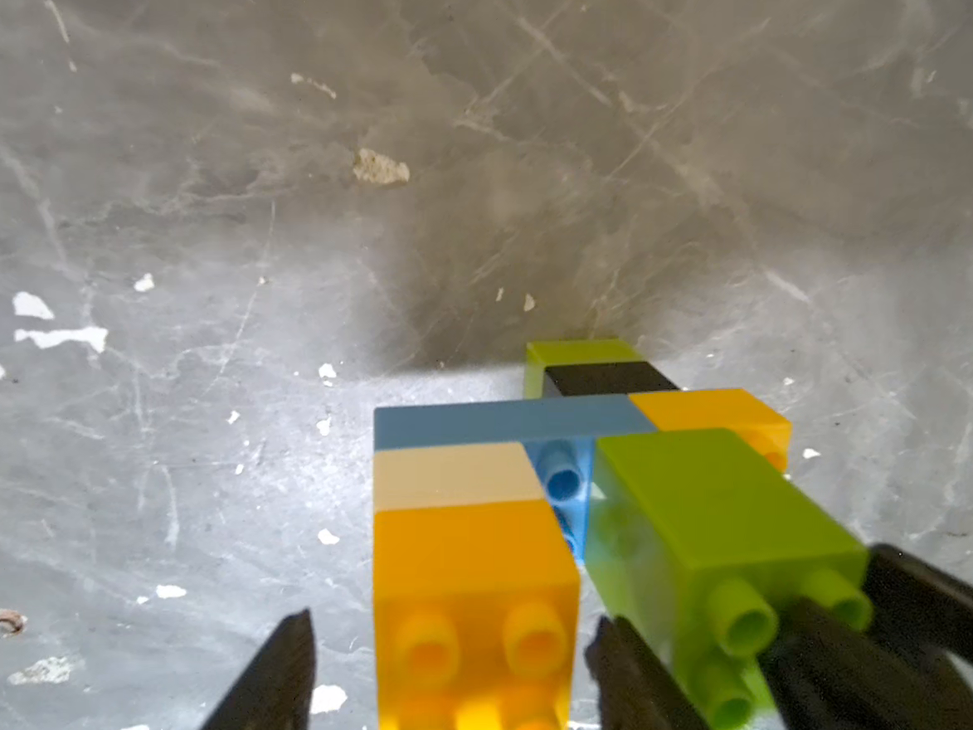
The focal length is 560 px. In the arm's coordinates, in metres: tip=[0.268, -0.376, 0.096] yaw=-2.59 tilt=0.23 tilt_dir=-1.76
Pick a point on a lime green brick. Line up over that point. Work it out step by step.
Lime green brick: at (576, 351)
Going straight down, the gripper lands at: (445, 652)
Offset right in the image ≈ 0.053 m
Offset up in the image ≈ 0.023 m
Image right, in the arm's axes = (cos(yaw), sin(yaw)) = (cos(-2.59), sin(-2.59)) = (-0.852, -0.524)
Image up, in the arm's axes = (-sin(yaw), cos(yaw)) = (0.524, -0.852)
Move = offset right * image right + offset up * image up = 0.053 * (-0.852, -0.524) + 0.023 * (0.524, -0.852) = (-0.033, -0.047) m
New position = tip + move = (0.268, -0.376) + (-0.033, -0.047) = (0.235, -0.423) m
Distance to move = sqrt((-0.033)^2 + (-0.047)^2) = 0.057 m
Lined up already (within 0.02 m)? 0.057 >= 0.02, so no
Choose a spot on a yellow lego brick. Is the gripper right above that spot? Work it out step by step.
Yellow lego brick: at (477, 579)
Going straight down, the gripper lands at: (445, 652)
Offset right in the image ≈ 0.004 m
Offset up in the image ≈ 0.016 m
Image right, in the arm's axes = (cos(yaw), sin(yaw)) = (cos(-2.59), sin(-2.59)) = (-0.852, -0.524)
Image up, in the arm's axes = (-sin(yaw), cos(yaw)) = (0.524, -0.852)
Move = offset right * image right + offset up * image up = 0.004 * (-0.852, -0.524) + 0.016 * (0.524, -0.852) = (0.005, -0.016) m
New position = tip + move = (0.268, -0.376) + (0.005, -0.016) = (0.273, -0.392) m
Distance to move = sqrt(0.005^2 + (-0.016)^2) = 0.017 m
Lined up (within 0.02 m)? 0.017 < 0.02, so yes
